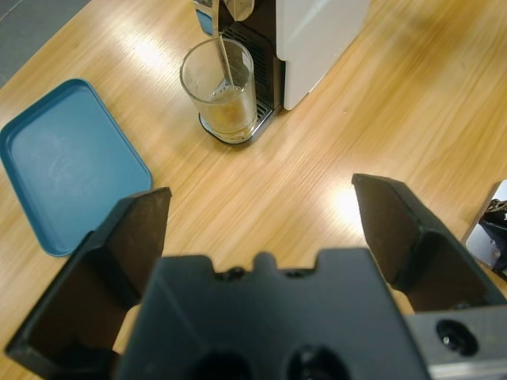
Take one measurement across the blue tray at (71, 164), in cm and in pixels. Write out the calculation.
Actual span ≈ 17.4 cm
Edge pixels: (19, 200), (121, 130)
Apparent span = √((121 - 19)² + (200 - 130)²) = 124 px
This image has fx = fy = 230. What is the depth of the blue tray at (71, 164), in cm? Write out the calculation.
Depth = focal length × actual span / apparent span = 230 × 17.4 / 124 = 32.3 cm
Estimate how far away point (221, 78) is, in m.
0.294
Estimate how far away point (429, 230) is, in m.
0.071
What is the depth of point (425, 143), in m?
0.313
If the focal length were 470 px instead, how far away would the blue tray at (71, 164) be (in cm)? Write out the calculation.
Depth = focal length × actual span / apparent span = 470 × 17.4 / 124 = 66.0 cm
